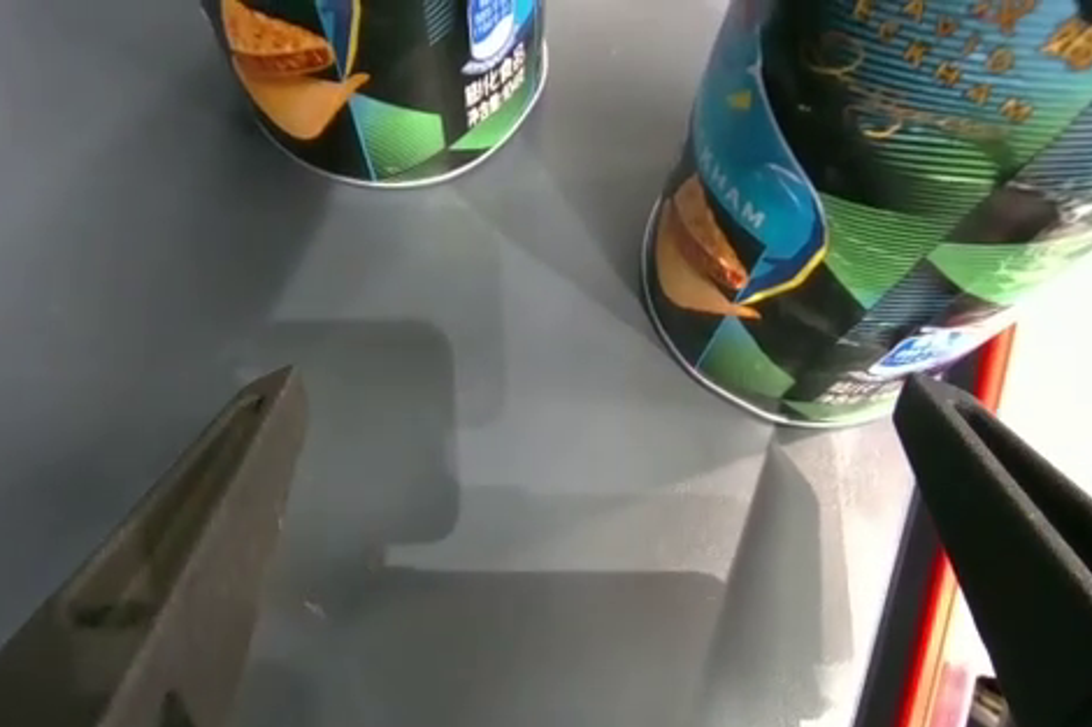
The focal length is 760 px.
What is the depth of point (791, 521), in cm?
14.1
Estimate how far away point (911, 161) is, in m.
0.09
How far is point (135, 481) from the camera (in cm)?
13.6
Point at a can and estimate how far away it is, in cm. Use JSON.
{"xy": [393, 84], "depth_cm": 13.2}
